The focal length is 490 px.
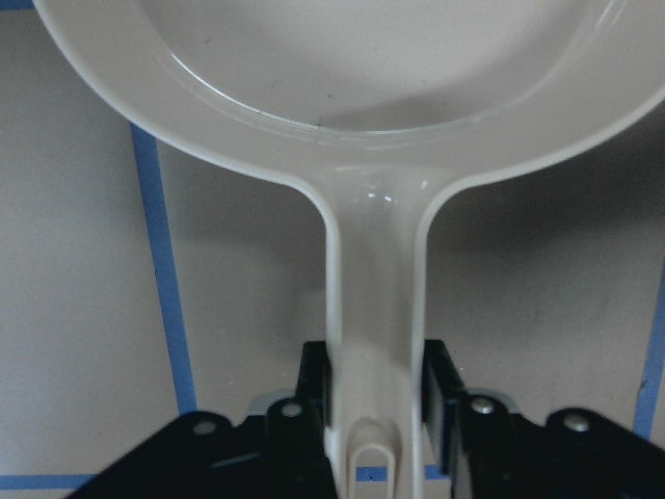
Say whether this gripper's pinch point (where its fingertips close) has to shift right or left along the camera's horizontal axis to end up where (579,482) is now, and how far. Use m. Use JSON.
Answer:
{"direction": "right", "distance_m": 0.036}

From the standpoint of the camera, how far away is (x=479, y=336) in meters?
0.24

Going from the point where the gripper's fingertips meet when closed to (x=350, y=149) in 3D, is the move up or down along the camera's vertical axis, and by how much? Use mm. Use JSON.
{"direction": "up", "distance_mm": 75}

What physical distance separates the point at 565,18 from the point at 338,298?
5.42 inches

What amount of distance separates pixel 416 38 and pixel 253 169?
88 millimetres

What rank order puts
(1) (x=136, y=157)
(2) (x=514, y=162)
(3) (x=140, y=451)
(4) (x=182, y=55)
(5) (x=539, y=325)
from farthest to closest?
(5) (x=539, y=325), (1) (x=136, y=157), (4) (x=182, y=55), (2) (x=514, y=162), (3) (x=140, y=451)

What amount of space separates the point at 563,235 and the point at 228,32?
0.17 metres

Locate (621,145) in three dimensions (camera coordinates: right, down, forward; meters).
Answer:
(0.122, -0.045, 0.211)

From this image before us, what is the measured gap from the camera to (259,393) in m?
0.25

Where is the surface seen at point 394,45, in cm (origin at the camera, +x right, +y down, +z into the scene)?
(2.0, -7.8, 18.6)

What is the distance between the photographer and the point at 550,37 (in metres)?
0.18

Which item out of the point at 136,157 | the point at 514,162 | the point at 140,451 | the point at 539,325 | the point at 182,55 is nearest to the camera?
the point at 140,451

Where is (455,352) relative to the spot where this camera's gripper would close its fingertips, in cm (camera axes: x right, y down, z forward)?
(4.5, 1.3, 8.1)

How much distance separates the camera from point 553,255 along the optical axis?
0.23m

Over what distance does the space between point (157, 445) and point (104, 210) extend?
0.496ft

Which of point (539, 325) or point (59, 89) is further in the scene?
point (539, 325)

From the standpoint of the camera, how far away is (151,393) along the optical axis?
247 mm

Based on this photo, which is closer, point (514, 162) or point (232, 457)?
point (232, 457)

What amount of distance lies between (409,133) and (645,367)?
0.17m

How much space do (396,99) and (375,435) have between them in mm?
125

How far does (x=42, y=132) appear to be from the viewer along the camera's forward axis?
0.21m

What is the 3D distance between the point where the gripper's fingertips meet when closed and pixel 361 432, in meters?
0.02

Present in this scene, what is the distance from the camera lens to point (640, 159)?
0.21 metres

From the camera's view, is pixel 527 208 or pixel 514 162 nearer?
pixel 514 162

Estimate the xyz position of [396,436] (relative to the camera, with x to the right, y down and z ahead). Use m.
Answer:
(0.018, 0.061, 0.157)

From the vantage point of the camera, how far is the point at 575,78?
0.584 feet

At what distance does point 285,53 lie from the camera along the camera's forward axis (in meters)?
0.19
